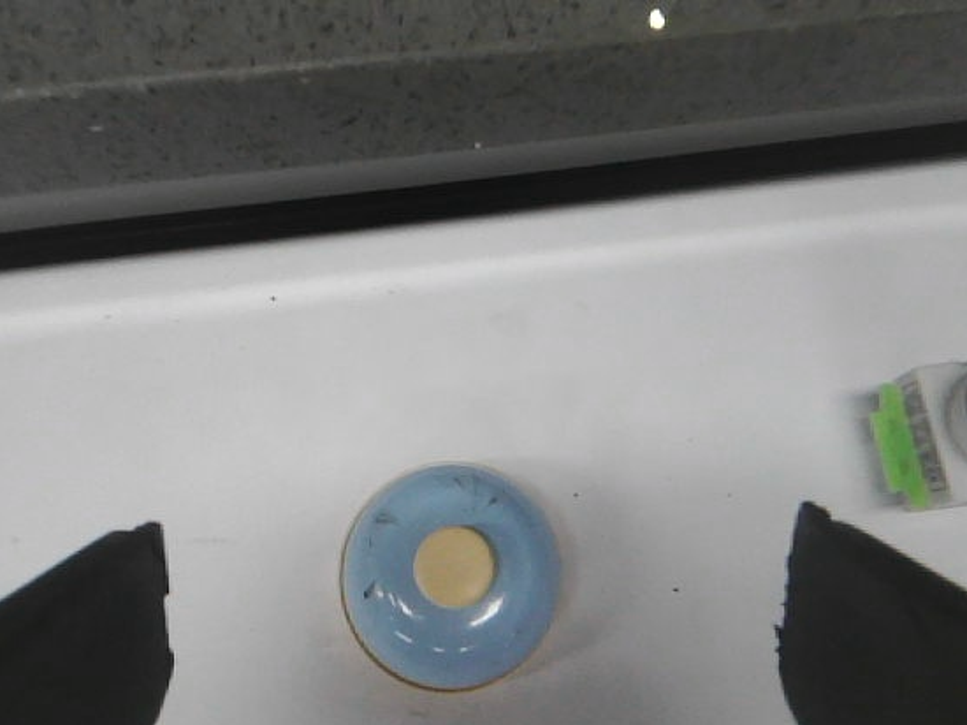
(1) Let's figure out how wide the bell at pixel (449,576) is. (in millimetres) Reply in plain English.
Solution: Around 58 mm, I'd say.
